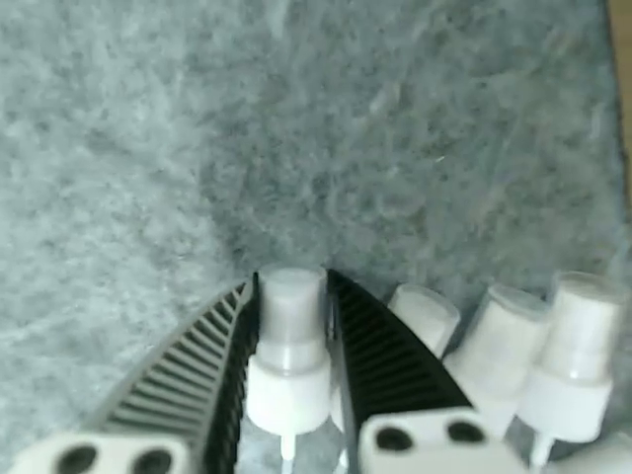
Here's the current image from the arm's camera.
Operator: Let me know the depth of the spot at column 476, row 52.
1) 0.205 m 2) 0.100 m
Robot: 2
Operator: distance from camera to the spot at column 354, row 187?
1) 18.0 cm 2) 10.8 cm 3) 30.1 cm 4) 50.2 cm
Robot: 2
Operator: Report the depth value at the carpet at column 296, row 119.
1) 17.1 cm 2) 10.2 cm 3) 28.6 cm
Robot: 2
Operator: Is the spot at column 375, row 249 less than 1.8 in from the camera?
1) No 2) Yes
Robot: 1
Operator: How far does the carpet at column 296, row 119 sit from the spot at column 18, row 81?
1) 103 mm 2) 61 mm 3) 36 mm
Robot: 2
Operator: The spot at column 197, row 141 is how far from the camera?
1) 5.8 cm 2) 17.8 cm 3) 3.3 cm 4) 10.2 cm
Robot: 4
